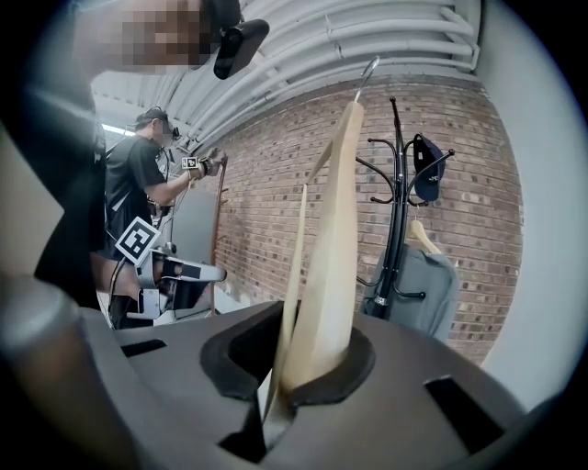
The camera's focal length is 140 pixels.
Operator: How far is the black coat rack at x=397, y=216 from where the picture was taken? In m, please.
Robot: The distance between the lens and the black coat rack at x=397, y=216 is 0.43 metres.
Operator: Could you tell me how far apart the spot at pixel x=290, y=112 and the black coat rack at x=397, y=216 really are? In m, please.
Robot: The real-world distance between the spot at pixel x=290, y=112 and the black coat rack at x=397, y=216 is approximately 1.35 metres.
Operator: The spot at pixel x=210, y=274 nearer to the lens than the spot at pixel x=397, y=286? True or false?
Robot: true
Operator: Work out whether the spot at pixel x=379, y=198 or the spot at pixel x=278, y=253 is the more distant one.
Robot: Measured from the camera, the farther of the spot at pixel x=379, y=198 and the spot at pixel x=278, y=253 is the spot at pixel x=278, y=253.
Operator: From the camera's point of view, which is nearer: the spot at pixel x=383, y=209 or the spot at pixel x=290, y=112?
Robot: Between the spot at pixel x=290, y=112 and the spot at pixel x=383, y=209, the nearer to the camera turns out to be the spot at pixel x=383, y=209.
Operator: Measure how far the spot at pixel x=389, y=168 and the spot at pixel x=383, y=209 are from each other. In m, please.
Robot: distance from the spot at pixel x=389, y=168 to the spot at pixel x=383, y=209 is roughly 0.26 metres
